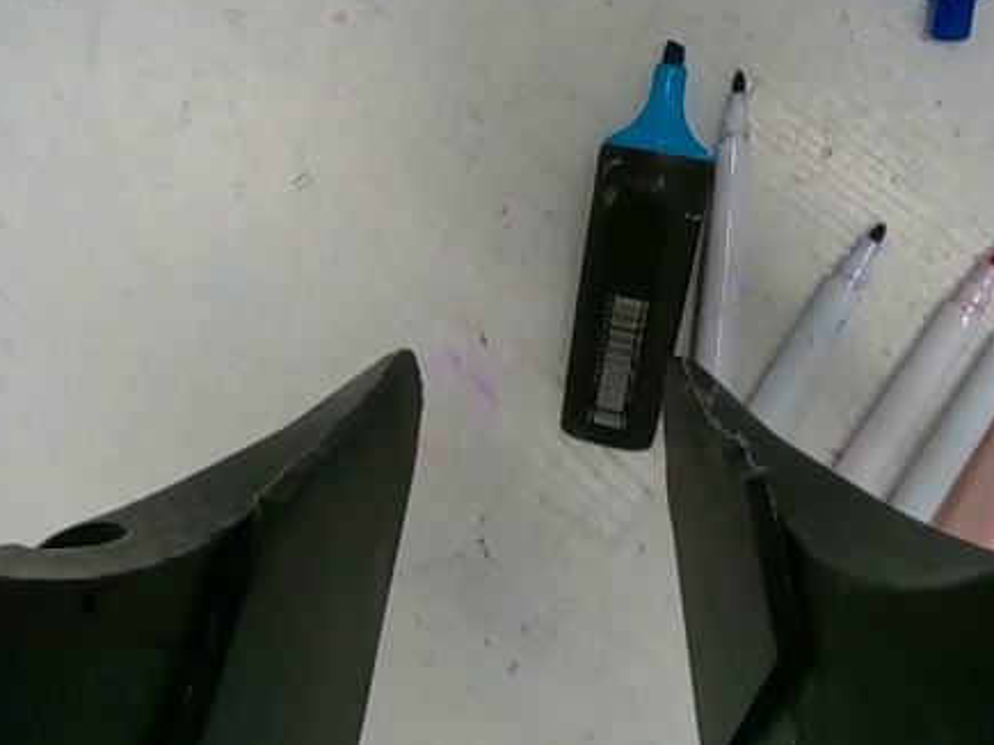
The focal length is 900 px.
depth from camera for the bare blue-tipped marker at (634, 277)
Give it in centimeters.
21.5 cm
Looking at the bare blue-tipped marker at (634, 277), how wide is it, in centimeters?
2.8 cm
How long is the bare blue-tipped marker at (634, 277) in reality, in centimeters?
10.0 cm
